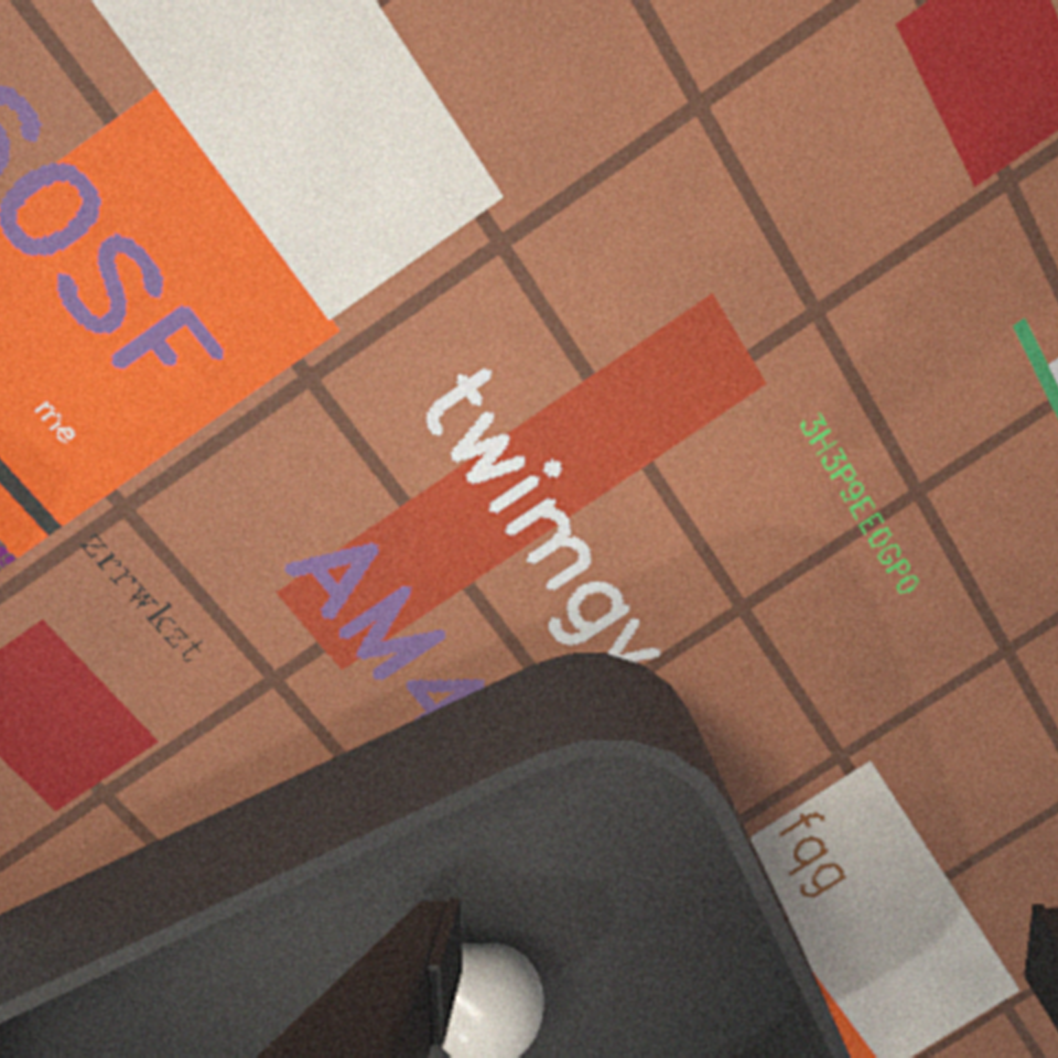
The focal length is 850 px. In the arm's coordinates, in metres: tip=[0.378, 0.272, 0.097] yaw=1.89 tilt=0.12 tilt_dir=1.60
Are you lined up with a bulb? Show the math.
Bulb: pixel (494, 1003)
Going straight down, the gripper lands at: (683, 771)
Gap right in the image: about -0.042 m
Gap up in the image: about -0.070 m
Image right, in the arm's axes = (cos(yaw), sin(yaw)) = (cos(1.89), sin(1.89)) = (-0.314, 0.949)
Image up, in the arm's axes = (-sin(yaw), cos(yaw)) = (-0.949, -0.314)
Move = gap right * image right + gap up * image up = -0.042 * (-0.314, 0.949) + (-0.070) * (-0.949, -0.314) = (0.080, -0.018) m
Target = tip + move = (0.378, 0.272) + (0.080, -0.018) = (0.458, 0.254) m
Length of the move = sqrt(0.080^2 + (-0.018)^2) = 0.082 m
Lined up (within 0.02 m)? 0.082 >= 0.02, so no
